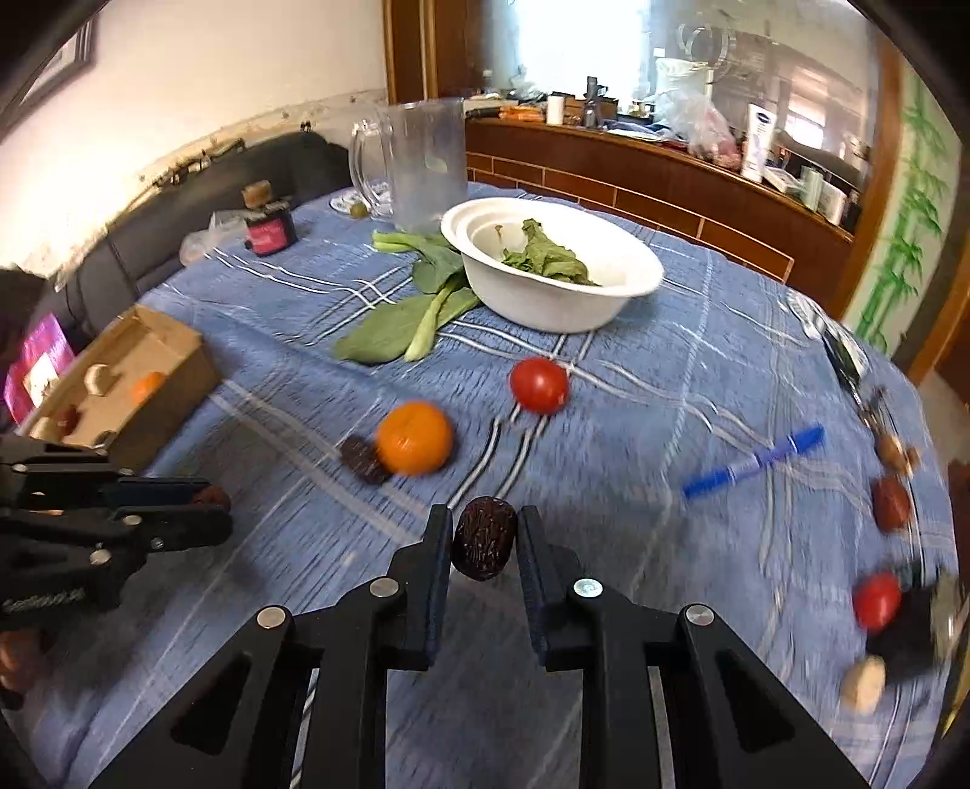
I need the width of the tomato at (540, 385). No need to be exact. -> 3 cm.
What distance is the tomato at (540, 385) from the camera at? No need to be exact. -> 18 cm.
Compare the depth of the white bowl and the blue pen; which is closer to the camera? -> The blue pen.
